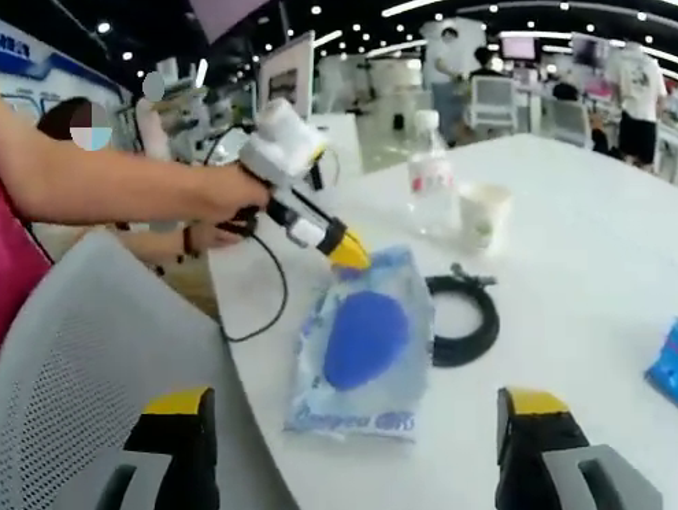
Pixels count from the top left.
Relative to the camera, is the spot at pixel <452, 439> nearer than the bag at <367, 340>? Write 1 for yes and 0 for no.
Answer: 1
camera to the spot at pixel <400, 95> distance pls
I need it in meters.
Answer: 4.078 meters
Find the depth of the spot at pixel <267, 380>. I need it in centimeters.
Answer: 25.0 centimeters
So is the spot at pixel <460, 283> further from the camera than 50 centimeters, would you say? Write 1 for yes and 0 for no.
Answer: 0
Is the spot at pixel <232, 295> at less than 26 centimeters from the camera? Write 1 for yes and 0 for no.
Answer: 0
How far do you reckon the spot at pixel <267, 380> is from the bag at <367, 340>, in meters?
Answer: 0.102 meters
